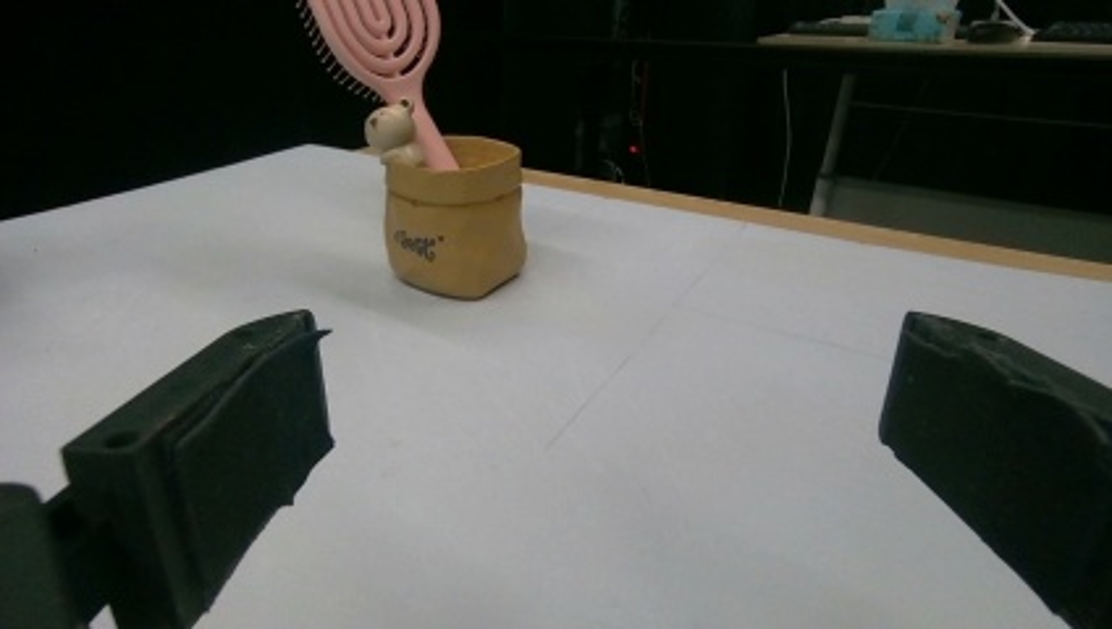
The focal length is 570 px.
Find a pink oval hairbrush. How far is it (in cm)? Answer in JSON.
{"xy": [381, 32], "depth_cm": 29.9}
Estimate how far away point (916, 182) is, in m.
1.462
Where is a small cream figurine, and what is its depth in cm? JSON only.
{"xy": [386, 127], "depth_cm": 29.9}
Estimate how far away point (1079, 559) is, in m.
0.063
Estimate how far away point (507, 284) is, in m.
0.345
